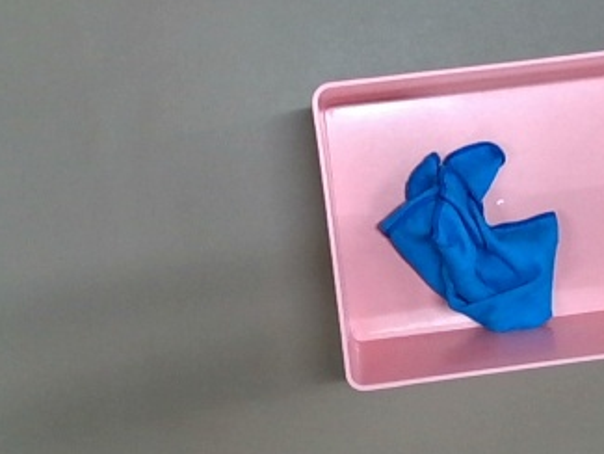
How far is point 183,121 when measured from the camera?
0.633 metres

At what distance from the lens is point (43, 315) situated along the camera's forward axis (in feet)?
2.161

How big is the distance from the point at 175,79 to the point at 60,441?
351 millimetres

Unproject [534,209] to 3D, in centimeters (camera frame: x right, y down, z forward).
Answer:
(20.8, -1.6, 63.7)

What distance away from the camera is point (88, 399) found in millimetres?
668

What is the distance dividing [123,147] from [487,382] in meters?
0.392

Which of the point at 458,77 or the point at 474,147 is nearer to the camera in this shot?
the point at 458,77

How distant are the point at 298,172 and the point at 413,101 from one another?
0.118 metres

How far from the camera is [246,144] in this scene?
0.635 meters

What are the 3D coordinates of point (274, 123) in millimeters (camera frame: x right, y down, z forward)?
(-24, -90, 632)

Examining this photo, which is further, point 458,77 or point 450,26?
point 450,26

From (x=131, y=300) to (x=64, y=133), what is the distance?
160 mm

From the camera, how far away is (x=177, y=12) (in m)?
0.621

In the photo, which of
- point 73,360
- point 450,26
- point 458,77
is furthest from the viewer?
point 73,360

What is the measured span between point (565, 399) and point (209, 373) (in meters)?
0.331

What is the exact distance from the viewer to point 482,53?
0.621 m

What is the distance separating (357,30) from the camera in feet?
2.034

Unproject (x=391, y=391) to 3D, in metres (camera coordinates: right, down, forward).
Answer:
(0.083, 0.151, 0.661)

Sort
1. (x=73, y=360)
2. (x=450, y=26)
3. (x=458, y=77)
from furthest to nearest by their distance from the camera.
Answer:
(x=73, y=360) → (x=450, y=26) → (x=458, y=77)

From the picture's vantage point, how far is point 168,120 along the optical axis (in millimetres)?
633

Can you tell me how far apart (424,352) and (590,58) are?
271 mm

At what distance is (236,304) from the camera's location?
25.73 inches
